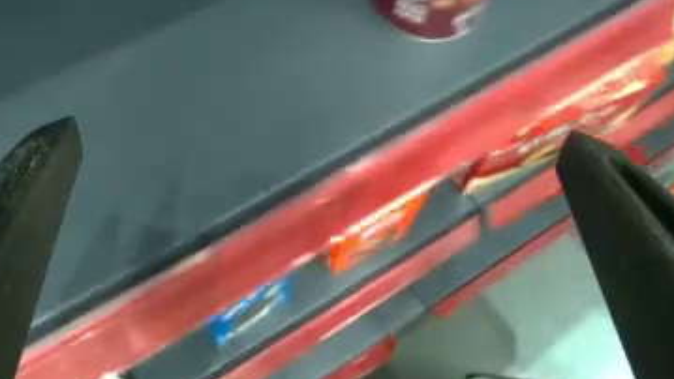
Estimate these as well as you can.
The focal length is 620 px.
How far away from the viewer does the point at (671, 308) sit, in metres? ~0.107 metres
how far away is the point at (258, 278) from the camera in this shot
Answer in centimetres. ~30.8 centimetres
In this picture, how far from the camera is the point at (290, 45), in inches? ~13.6 inches
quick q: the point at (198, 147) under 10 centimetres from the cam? nope
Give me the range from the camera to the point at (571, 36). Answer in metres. ~0.384 metres
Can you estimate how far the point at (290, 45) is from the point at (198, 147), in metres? ~0.082 metres
